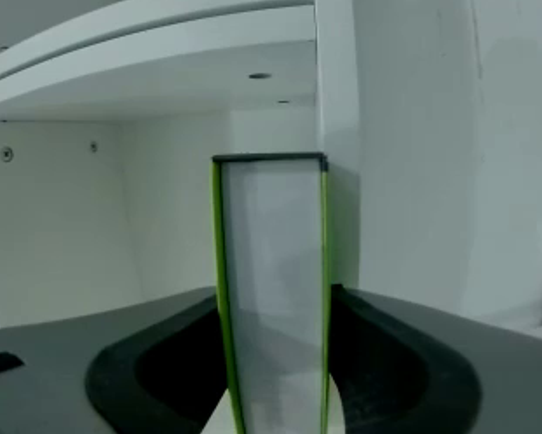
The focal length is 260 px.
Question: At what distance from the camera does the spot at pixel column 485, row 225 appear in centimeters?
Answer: ~33 centimetres.

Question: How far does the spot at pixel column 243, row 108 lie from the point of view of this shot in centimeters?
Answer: ~31 centimetres.

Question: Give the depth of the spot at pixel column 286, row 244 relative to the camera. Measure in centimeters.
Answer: ~10 centimetres.

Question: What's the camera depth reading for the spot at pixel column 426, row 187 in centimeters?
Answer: ~32 centimetres.

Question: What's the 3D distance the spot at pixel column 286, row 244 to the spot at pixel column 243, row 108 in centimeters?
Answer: ~26 centimetres.

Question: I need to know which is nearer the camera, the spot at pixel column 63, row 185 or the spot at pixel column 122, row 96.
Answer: The spot at pixel column 122, row 96.

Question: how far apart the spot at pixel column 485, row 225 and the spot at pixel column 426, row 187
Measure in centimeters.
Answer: ~12 centimetres.

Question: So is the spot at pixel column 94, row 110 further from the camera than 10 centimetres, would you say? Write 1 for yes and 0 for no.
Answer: 1

